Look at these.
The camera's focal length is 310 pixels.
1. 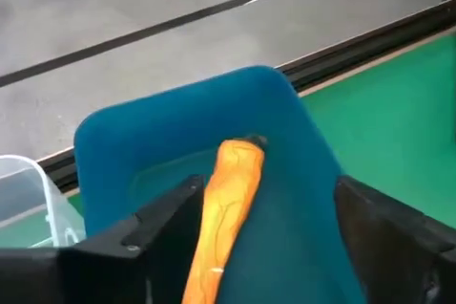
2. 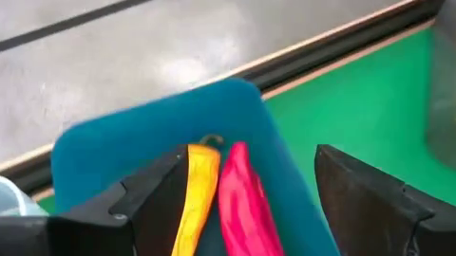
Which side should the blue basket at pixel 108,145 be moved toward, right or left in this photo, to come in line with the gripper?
right
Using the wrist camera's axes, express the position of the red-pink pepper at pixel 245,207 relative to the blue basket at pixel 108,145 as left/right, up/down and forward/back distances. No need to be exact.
0.10 m to the right; 0.03 m down; 0.04 m back
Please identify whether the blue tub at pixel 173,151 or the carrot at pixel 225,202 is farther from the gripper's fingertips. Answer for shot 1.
the blue tub
